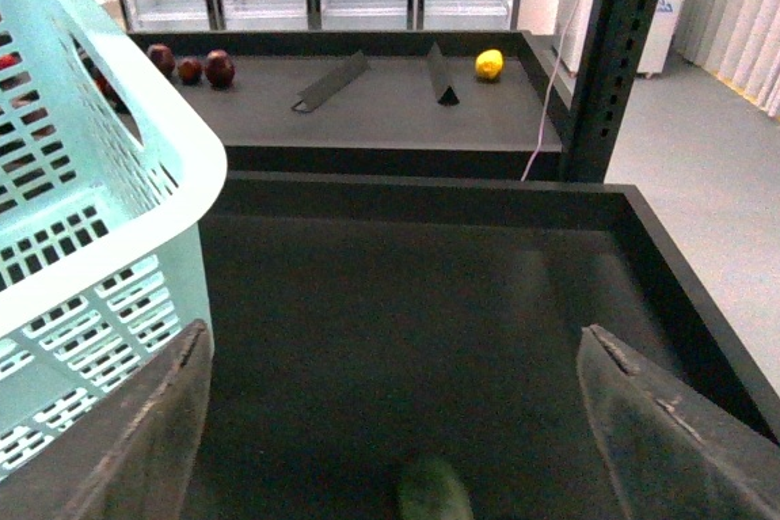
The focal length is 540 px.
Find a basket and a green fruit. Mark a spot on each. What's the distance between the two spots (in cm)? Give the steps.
Basket: at (49, 201), depth ~ 43.0 cm
Green fruit: at (436, 498), depth ~ 43.0 cm
Difference in the image plane ~ 39.1 cm
Depth difference = 43.0 - 43.0 = 0.0 cm
Straight-line distance = sqrt(difference in the image plane**2 + depth difference**2) = sqrt(39.1**2 + 0.0**2) = 39.1 cm
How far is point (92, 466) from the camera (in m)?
0.064
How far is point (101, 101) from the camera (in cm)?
33.7
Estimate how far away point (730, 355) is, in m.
0.531
